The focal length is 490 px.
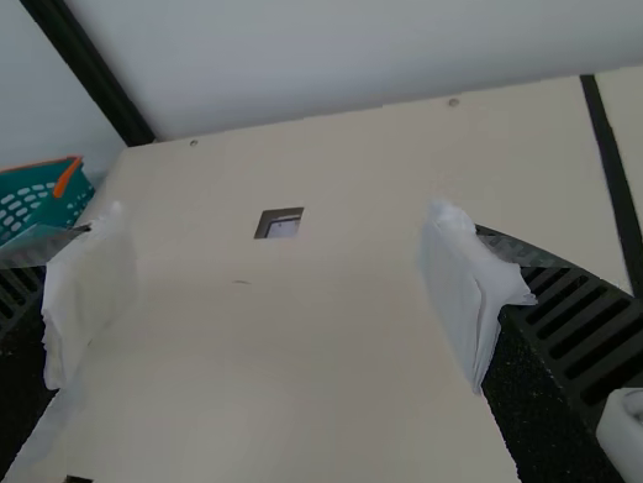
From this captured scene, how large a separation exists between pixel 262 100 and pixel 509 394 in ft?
2.577

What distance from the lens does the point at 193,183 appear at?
76.1 centimetres

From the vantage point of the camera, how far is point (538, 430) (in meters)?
0.076

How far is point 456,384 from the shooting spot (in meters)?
0.437

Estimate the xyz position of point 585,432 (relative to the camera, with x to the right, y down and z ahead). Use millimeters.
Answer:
(34, 25, 64)

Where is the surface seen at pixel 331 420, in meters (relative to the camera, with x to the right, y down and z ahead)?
(0.009, 0.166, 0.452)

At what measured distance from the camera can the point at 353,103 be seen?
0.776 metres

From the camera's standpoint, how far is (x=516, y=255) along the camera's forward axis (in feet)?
0.307

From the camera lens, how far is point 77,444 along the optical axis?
0.519 m

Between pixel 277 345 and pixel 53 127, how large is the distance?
29.31 inches

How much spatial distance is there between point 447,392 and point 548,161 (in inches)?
11.86

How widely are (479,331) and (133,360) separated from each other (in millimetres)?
557

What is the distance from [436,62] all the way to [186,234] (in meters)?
0.437

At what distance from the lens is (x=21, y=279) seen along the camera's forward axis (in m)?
0.086

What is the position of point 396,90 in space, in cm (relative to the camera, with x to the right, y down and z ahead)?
(11.5, -23.2, 74.7)

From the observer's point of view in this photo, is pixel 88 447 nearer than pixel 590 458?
No

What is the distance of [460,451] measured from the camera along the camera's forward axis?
402mm

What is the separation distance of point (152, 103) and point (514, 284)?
88.8cm

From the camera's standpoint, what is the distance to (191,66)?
0.789 m

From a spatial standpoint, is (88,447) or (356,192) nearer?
(88,447)

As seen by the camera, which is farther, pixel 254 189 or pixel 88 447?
pixel 254 189

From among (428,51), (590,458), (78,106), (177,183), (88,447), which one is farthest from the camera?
(78,106)

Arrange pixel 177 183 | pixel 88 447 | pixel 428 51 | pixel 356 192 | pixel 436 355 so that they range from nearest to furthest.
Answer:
pixel 436 355 < pixel 88 447 < pixel 356 192 < pixel 428 51 < pixel 177 183
